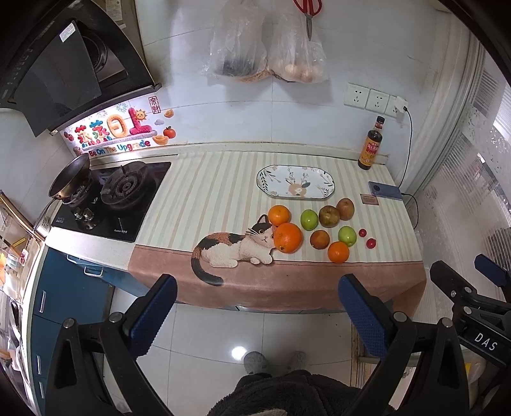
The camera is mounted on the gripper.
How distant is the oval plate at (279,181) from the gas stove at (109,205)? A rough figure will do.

71 centimetres

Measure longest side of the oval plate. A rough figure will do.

28 centimetres

